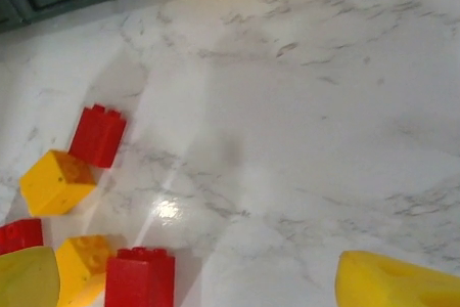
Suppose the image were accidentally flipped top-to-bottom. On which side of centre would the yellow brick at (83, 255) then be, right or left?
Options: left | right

left

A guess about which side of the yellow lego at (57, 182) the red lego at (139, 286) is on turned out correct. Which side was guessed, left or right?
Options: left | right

right

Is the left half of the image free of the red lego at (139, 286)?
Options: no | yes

no

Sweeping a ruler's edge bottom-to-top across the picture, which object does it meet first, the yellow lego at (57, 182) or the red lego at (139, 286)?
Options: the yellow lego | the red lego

the red lego

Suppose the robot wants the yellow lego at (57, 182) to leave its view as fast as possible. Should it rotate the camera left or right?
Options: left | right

right

